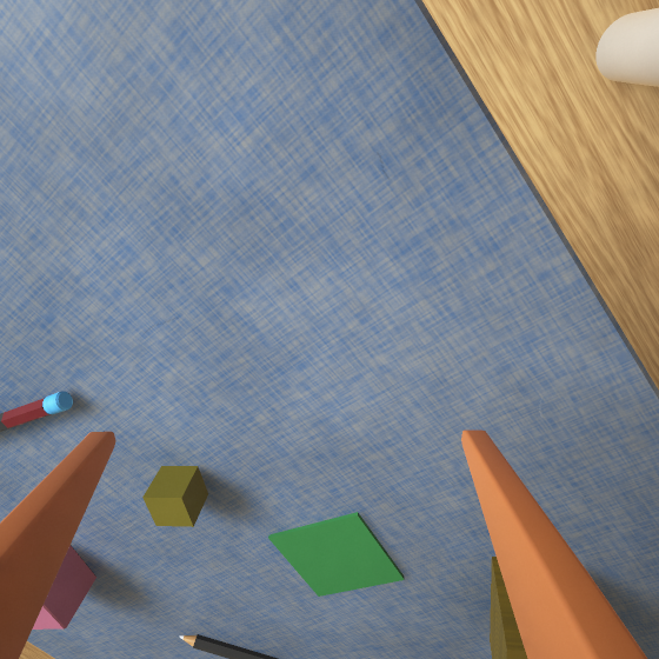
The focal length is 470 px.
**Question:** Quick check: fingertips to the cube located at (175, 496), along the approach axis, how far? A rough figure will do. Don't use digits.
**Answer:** Eight centimetres.

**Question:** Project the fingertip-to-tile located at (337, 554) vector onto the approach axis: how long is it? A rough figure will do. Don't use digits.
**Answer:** Nine centimetres.

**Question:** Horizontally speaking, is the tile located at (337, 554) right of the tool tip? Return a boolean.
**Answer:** True

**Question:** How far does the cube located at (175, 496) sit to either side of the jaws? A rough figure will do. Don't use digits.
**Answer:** Left: seven centimetres.

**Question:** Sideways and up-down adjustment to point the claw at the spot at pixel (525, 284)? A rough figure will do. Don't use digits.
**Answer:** Right: nine centimetres / up: two centimetres.

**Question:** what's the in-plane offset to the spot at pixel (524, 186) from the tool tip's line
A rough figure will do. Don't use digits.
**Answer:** Right: nine centimetres / up: six centimetres.

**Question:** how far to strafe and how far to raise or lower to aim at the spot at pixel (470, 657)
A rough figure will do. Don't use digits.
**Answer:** Right: eleven centimetres / down: twenty-seven centimetres.

